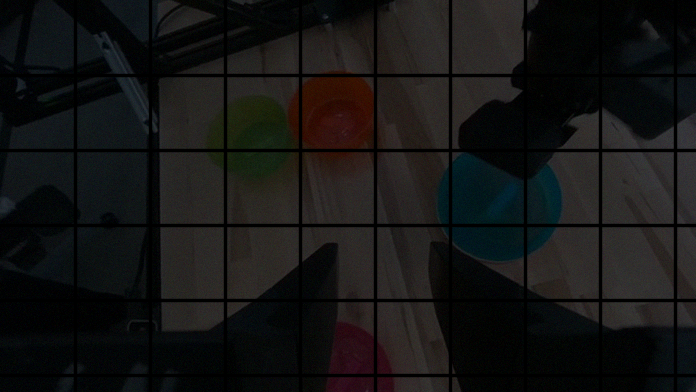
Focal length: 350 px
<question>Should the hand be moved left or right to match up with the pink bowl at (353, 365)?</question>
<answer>left</answer>
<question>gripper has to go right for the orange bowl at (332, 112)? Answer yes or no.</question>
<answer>no</answer>
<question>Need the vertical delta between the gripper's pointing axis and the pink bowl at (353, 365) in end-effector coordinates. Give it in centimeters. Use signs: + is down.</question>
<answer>25.5</answer>
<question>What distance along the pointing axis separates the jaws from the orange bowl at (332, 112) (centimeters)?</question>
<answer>42.4</answer>
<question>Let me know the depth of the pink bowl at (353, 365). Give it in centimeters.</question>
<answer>38.7</answer>
